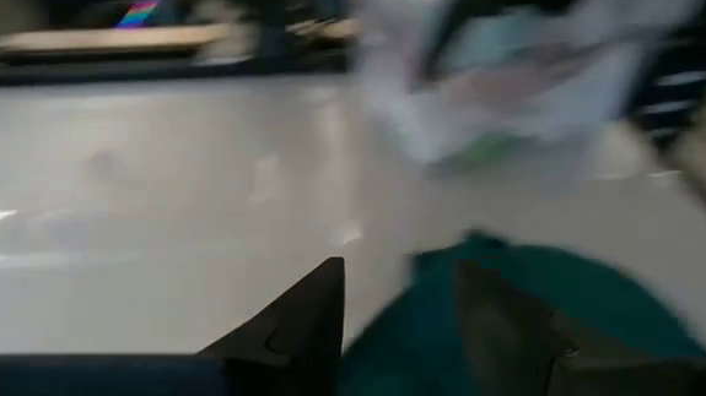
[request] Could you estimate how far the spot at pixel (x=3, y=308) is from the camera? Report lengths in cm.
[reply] 26.7 cm
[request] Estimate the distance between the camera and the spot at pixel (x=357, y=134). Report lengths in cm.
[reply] 40.4 cm
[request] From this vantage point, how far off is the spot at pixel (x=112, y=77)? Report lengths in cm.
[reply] 51.2 cm
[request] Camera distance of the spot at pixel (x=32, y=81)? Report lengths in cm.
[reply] 50.7 cm
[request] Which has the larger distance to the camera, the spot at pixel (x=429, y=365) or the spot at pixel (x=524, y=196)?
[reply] the spot at pixel (x=524, y=196)
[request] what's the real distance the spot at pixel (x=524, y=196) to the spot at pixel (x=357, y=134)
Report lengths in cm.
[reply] 17.0 cm
